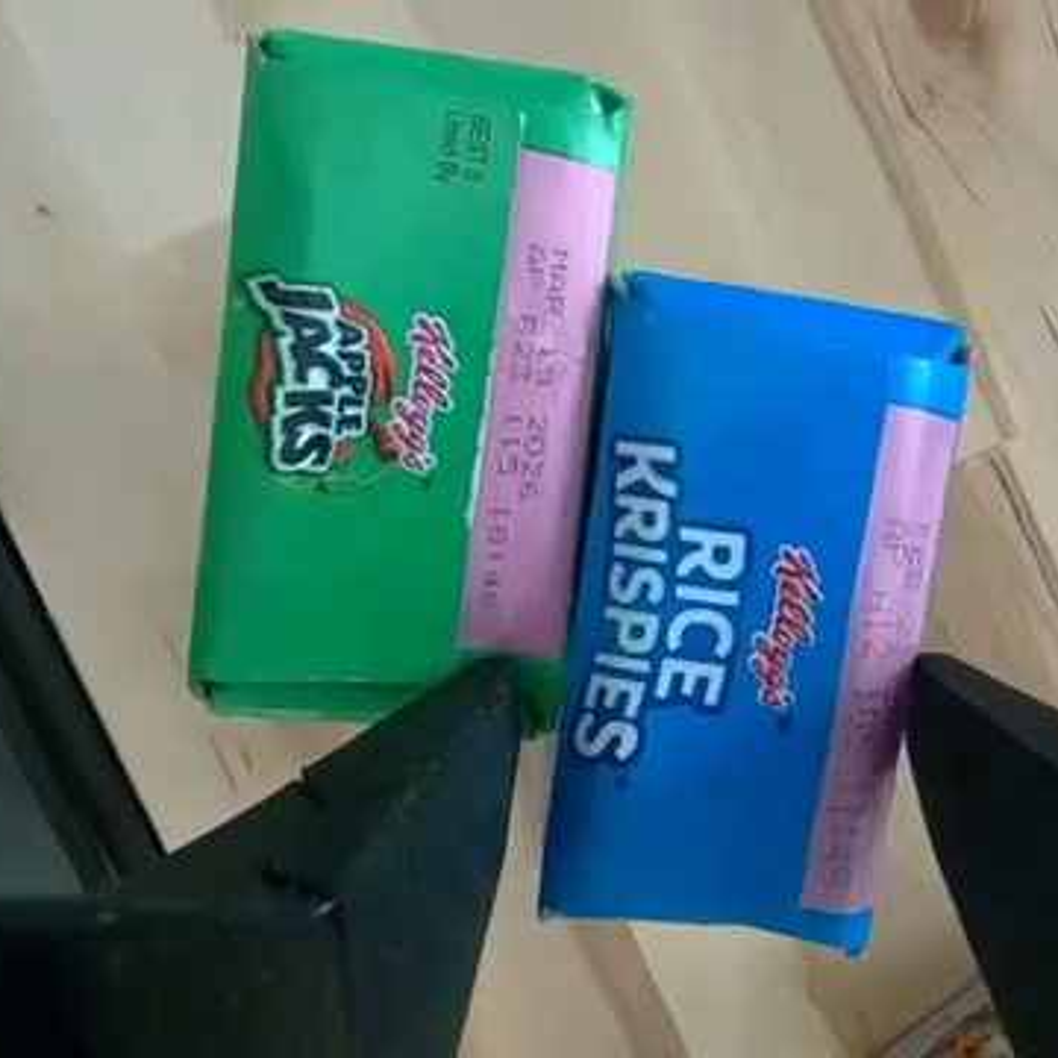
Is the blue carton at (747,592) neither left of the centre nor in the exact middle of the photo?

Yes

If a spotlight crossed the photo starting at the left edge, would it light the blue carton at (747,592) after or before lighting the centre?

After

